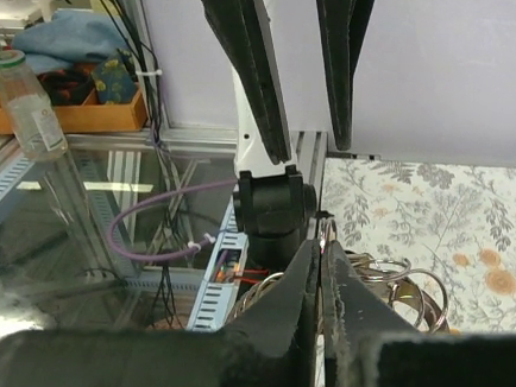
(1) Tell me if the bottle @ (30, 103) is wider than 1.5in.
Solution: yes
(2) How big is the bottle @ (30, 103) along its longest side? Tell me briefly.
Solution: I'd say 6.8in.
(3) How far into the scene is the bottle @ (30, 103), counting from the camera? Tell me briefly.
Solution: 27.1in, roughly.
